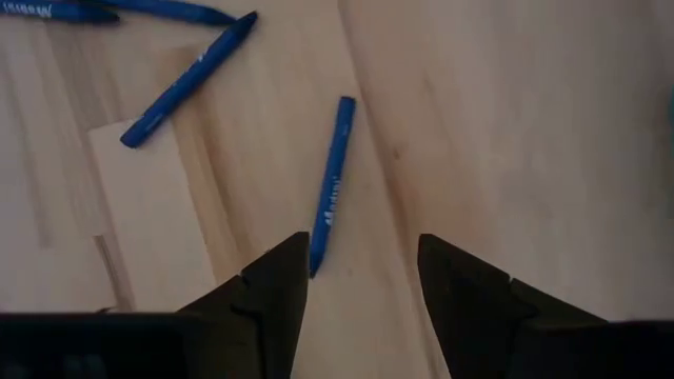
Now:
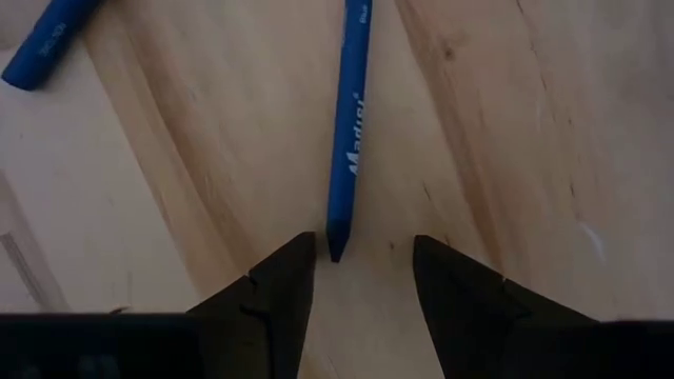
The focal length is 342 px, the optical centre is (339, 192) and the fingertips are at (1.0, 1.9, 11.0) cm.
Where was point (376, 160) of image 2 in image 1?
[345, 219]
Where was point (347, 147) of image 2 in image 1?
[325, 208]
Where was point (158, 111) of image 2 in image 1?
[210, 168]
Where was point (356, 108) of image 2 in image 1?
[334, 185]
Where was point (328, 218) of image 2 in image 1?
[310, 249]
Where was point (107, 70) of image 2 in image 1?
[182, 139]
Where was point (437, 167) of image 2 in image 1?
[383, 226]
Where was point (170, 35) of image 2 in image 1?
[224, 123]
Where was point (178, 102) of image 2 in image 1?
[223, 165]
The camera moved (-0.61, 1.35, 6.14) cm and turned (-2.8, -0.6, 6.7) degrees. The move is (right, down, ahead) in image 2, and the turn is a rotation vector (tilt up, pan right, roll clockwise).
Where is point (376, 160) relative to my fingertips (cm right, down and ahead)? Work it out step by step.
Match in image 1: (345, 219)
Lens distortion: small
With the camera's turn undone = (345, 219) rotated by (2.8, 0.6, -6.7) degrees = (351, 201)
Disparity in y = 201 - 160 = 41 px
Pixels from centre = 201 - 192 = 9 px
Depth = (focal length * move down - pixels from centre * move ahead) / disparity = (342 * 1.35 - 9 * 6.14) / 41 = (461.7 - 55.26) / 41 = 406.44 / 41 = 9.9 cm
Right of the camera = (x - centre x) * depth / focal length = (376 - 339) * 9.9 / 342 = 1.1 cm
Down from the camera = (y - centre y) * depth / focal length = (160 - 192) * 9.9 / 342 = -0.9 cm
Offset = (right, down, depth) - fingertips = (1.1, -0.9, 9.9) - (1.0, 1.9, 11.0) = (0.1, -2.8, -1.1) cm
Would closing now pinch that exact spot? no
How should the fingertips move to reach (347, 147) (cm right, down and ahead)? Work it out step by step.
Match in image 1: (325, 208)
Lens distortion: small
With the camera's turn undone = (325, 208) rotated by (2.8, 0.6, -6.7) degrees = (330, 193)
Disparity in y = 193 - 147 = 46 px
Pixels from centre = 193 - 192 = 1 px
Depth = (focal length * move down - pixels from centre * move ahead) / disparity = (342 * 1.35 - 1 * 6.14) / 46 = (461.7 - 6.14) / 46 = 455.56 / 46 = 9.9 cm
Right of the camera = (x - centre x) * depth / focal length = (347 - 339) * 9.9 / 342 = 0.2 cm
Down from the camera = (y - centre y) * depth / focal length = (147 - 192) * 9.9 / 342 = -1.3 cm
Offset = (right, down, depth) - fingertips = (0.2, -1.3, 9.9) - (1.0, 1.9, 11.0) = (-0.8, -3.2, -1.1) cm
Would closing now pinch that exact spot? no
